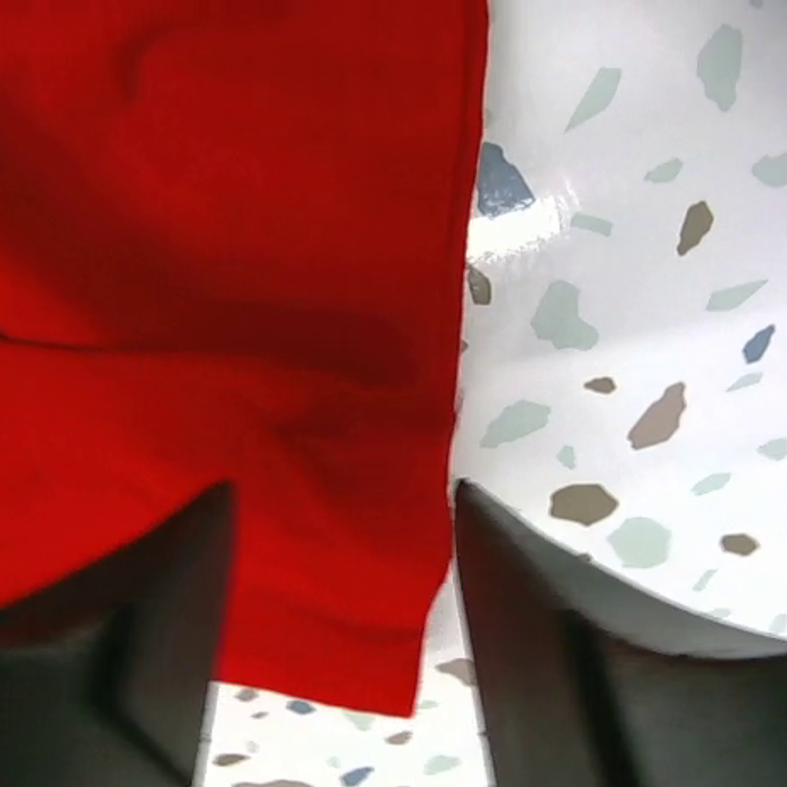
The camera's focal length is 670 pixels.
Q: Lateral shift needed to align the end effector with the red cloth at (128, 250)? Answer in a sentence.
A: The left/right displacement of the red cloth relative to the tool tip is 51 millimeters to the left.
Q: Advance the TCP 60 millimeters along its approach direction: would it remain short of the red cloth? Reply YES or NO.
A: NO
